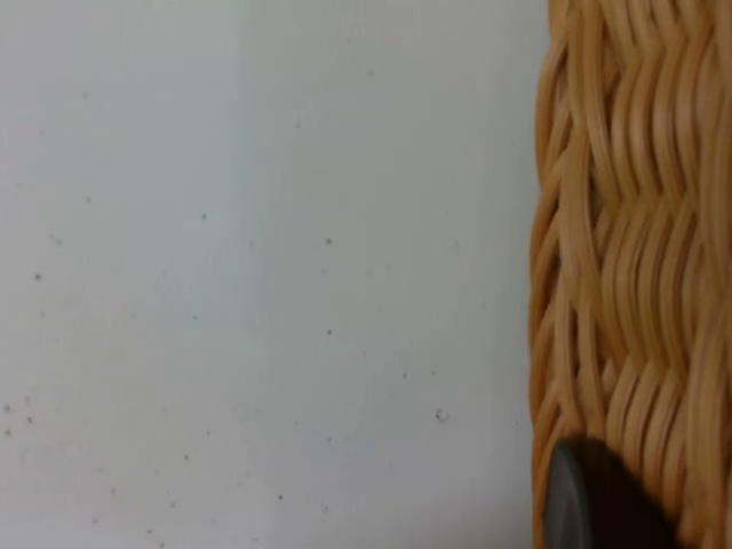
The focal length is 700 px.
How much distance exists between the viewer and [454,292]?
0.442 feet

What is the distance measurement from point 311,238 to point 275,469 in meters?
0.041

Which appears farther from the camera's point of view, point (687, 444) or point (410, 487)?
point (410, 487)

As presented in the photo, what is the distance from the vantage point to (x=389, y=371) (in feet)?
0.429

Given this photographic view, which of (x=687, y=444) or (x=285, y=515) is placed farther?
(x=285, y=515)

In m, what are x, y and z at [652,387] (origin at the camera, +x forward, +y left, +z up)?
(0.098, -0.039, -0.014)

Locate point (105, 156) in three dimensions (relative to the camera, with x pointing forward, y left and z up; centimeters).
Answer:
(11.0, 4.1, 2.0)

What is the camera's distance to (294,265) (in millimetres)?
122

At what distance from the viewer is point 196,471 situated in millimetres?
121

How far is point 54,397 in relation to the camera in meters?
0.111

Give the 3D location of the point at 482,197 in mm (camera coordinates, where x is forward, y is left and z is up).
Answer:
(135, -22, 17)

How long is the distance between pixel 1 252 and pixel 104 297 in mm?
16

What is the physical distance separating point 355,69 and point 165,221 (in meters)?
0.042

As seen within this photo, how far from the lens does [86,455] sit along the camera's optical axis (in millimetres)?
114

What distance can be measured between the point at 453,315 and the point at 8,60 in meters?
0.085

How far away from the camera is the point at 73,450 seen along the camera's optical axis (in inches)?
4.47

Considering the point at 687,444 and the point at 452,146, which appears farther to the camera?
the point at 452,146

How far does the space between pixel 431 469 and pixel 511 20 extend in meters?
0.088

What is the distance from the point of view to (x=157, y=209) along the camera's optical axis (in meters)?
0.113

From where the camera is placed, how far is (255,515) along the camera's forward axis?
0.124 m
